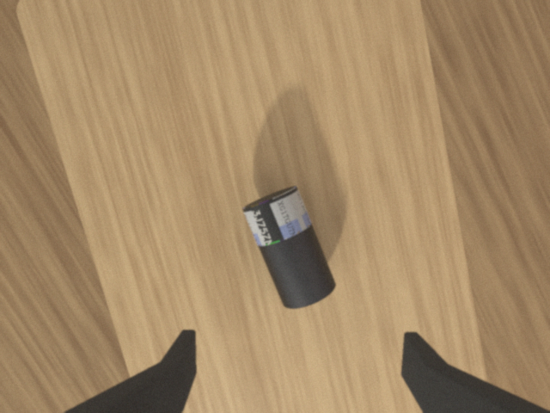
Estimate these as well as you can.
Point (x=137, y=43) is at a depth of 208 mm.
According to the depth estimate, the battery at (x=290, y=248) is 189 mm from the camera.
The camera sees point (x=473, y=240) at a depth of 221 mm.
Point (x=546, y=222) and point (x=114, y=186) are 262 mm apart.
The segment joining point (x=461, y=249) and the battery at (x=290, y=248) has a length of 111 mm.
